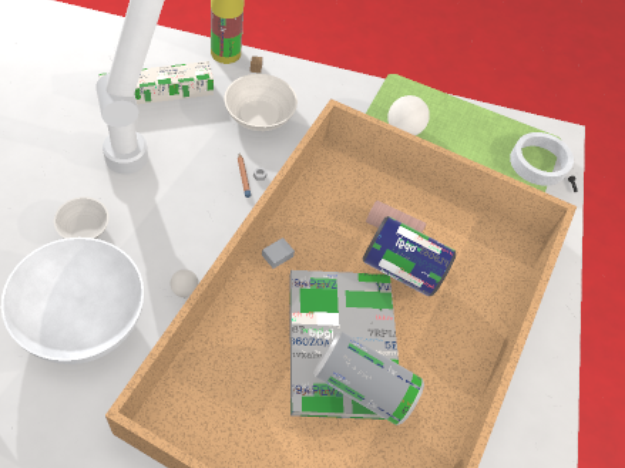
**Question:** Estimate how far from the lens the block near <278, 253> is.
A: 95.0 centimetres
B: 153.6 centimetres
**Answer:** A

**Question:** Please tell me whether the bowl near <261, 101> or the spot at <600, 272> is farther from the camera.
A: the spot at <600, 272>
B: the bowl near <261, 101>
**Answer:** A

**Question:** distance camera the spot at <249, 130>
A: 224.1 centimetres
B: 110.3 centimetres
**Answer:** B

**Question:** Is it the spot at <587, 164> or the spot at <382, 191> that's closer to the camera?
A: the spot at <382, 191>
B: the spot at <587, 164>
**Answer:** A

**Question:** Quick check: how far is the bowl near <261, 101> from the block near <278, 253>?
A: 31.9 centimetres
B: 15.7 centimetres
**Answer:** A

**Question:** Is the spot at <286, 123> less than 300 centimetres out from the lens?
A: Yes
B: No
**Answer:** A

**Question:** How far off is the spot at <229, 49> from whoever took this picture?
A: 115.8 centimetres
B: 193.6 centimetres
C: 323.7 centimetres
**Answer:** A

